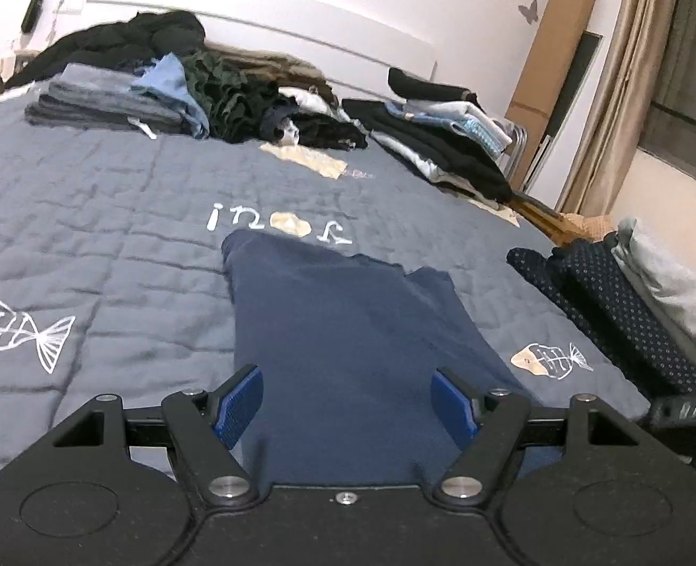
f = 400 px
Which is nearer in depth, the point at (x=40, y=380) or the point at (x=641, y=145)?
point at (x=40, y=380)
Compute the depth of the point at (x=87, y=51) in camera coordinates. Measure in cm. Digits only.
98.0
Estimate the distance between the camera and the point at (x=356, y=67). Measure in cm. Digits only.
163.6
